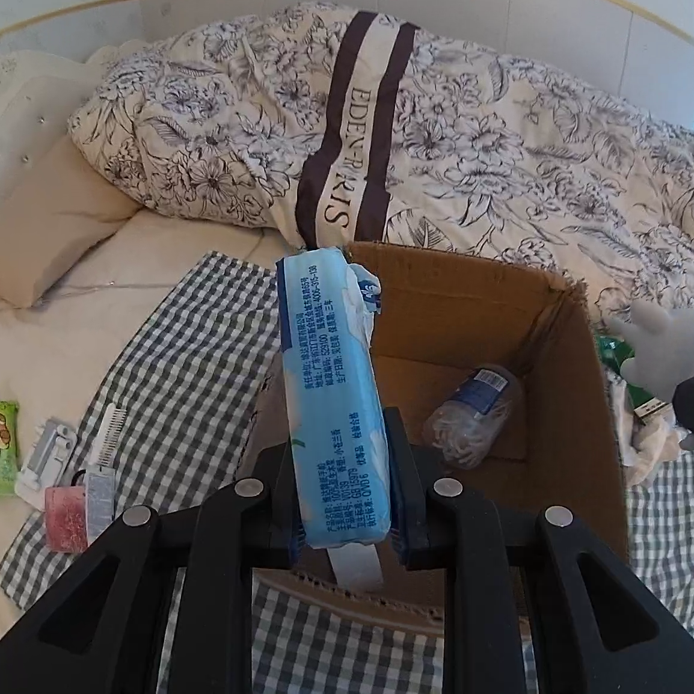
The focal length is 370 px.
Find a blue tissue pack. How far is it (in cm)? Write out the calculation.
Location: (328, 296)
Edge pixels: (286, 400), (377, 394)
Span in the image = sqrt((377 - 286)**2 + (400 - 394)**2) = 91 px
Physical span ~ 2.0 cm
Depth = focal length * physical span / span in the image = 370 * 2.0 / 91 = 8.1 cm
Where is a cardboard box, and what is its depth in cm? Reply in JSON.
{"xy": [454, 312], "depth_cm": 34.8}
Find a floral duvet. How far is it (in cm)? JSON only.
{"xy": [331, 125], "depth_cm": 61.8}
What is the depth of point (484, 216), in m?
0.479
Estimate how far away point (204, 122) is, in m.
0.542
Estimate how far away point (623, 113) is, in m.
0.499
